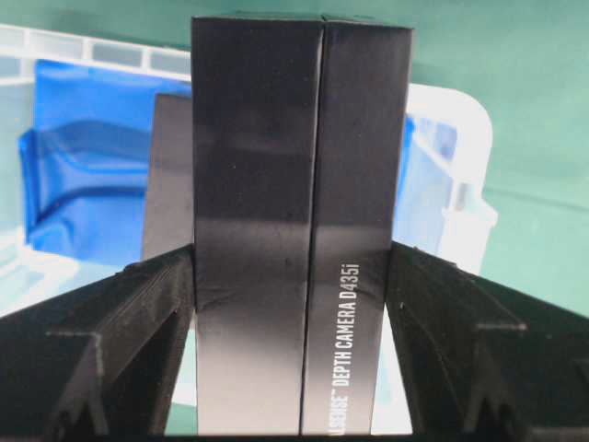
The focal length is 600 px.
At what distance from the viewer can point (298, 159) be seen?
0.134 meters

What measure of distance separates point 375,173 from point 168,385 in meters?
0.067

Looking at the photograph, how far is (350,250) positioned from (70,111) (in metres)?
0.356

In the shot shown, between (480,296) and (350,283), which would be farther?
(350,283)

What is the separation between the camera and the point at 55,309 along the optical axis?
3.99 inches

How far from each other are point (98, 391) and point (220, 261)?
5.4cm

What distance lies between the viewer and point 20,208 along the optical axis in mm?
454

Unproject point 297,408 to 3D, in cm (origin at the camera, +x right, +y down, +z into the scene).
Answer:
(0.2, 4.7, 16.0)

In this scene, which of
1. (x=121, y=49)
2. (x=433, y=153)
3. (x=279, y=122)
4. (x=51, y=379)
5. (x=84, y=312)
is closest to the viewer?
(x=51, y=379)

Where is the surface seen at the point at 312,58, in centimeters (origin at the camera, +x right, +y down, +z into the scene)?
(0.5, -3.6, 12.7)

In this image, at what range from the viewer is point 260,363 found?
15.5 centimetres

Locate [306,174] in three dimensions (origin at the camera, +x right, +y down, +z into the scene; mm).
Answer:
(4, -13, 135)

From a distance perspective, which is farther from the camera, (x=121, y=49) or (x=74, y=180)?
(x=74, y=180)

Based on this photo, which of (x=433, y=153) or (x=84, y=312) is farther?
(x=433, y=153)

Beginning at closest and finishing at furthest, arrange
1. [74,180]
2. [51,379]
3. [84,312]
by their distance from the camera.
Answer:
[51,379] → [84,312] → [74,180]

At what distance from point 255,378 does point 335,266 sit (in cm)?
3.8

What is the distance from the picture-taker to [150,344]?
0.129 metres

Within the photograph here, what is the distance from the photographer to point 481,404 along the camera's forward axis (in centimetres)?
9.4

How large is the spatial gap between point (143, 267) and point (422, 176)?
280 millimetres

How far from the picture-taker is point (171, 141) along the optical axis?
13.77 inches

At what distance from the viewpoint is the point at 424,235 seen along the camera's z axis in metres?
0.357

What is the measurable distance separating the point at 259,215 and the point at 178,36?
13.72 inches

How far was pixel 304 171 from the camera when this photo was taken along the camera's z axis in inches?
5.31
